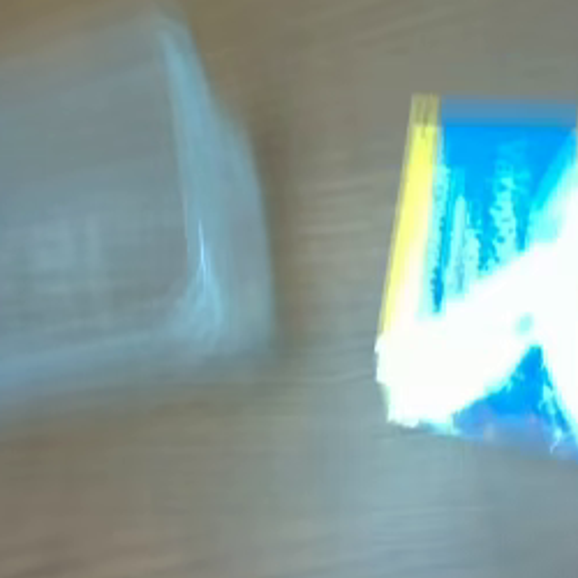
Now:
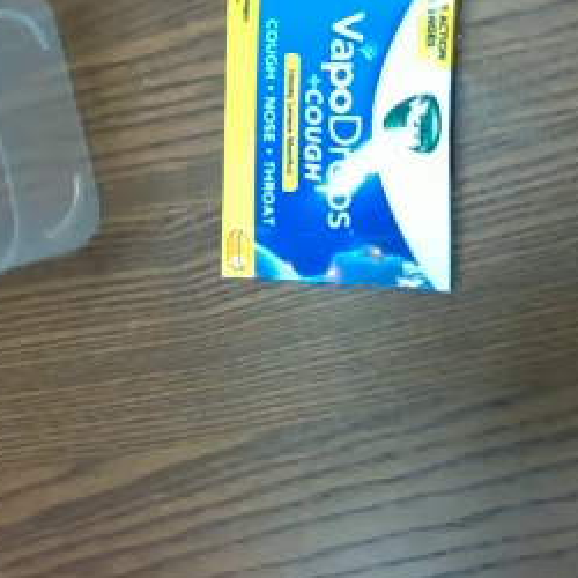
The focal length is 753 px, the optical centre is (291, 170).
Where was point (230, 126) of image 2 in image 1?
[398, 253]
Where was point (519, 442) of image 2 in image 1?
out of view
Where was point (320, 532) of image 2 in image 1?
out of view
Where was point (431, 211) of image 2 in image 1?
out of view
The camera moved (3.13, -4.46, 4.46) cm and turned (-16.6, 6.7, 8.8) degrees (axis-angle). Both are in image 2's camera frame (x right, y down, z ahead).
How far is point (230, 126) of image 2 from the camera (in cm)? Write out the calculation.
In image 1: (398, 253)
Lens distortion: small
Without the rotation = (398, 253) rotated by (16.6, -6.7, -8.8) degrees = (304, 23)
Disparity in y = 23 - 126 = -103 px
Pixels from centre = 23 - 170 = -147 px
Depth = (focal length * move down - pixels from centre * move ahead) / disparity = (753 * (-4.46) - (-147) * 4.46) / (-103) = (-3358.38 - (-655.62)) / (-103) = -2702.76 / (-103) = 26.2 cm
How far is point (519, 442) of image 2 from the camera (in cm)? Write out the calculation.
In image 1: out of view, so can't triangulate
Depth by eye ~ 27.0 cm
